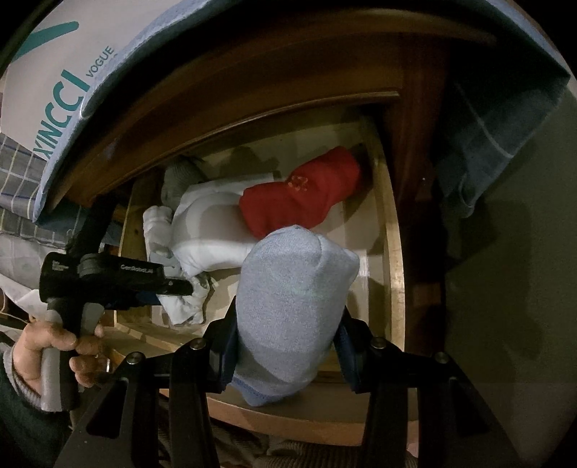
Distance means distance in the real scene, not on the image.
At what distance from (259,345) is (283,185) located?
0.150 metres

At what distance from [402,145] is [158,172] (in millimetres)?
387

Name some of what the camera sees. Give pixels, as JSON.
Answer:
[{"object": "blue cloth", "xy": [480, 137]}]

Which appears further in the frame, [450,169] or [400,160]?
[400,160]

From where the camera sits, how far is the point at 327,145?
0.272 m

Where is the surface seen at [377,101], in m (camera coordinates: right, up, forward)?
(0.056, 0.091, 0.113)

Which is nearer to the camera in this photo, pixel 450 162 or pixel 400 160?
pixel 450 162

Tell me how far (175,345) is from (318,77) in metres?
0.259

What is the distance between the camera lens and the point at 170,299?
9.95 inches

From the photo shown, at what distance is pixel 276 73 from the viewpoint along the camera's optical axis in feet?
0.309

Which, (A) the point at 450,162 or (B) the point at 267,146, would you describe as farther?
(B) the point at 267,146

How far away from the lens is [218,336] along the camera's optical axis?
0.083 meters

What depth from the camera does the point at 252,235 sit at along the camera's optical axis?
8.61 inches

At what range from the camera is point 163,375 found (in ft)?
0.209

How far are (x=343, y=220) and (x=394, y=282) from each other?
4.31 inches

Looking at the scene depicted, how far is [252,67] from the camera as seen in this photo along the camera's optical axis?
0.288 ft

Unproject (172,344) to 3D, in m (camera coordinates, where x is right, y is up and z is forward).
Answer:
(-0.124, -0.107, 0.197)

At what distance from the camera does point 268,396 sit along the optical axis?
0.097 m
